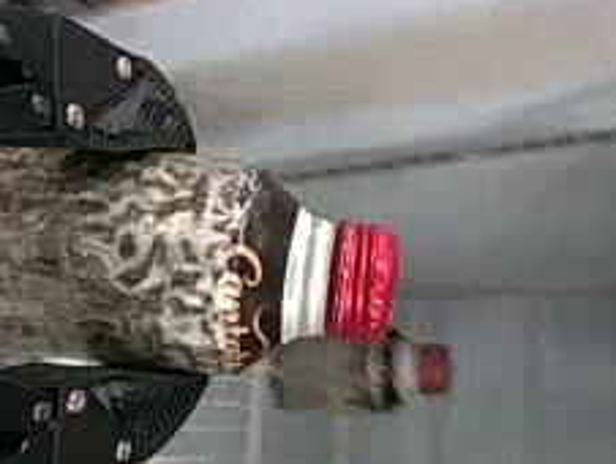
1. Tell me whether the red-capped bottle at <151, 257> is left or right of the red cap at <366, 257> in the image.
left
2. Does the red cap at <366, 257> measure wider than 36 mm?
no
